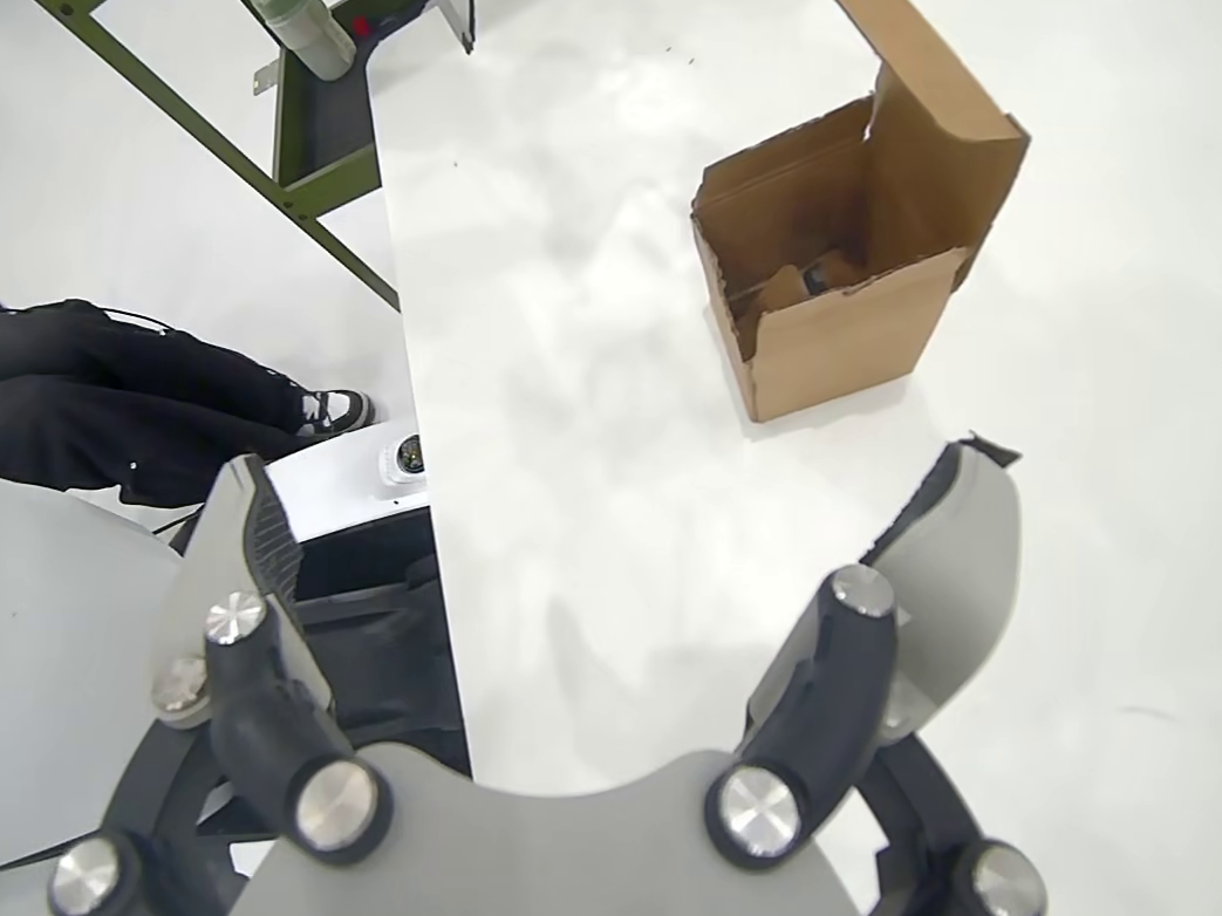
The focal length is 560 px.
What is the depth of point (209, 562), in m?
0.092
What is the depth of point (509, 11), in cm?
46.0
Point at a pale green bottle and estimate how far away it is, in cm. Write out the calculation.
Location: (300, 20)
Edges: (279, 41), (327, 5)
Size in the image = √((327 - 279)² + (41 - 5)²) = 60 px
Real size ≈ 8.2 cm
Depth = focal length × real size / size in the image = 560 × 8.2 / 60 = 76.5 cm
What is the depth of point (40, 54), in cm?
221.9
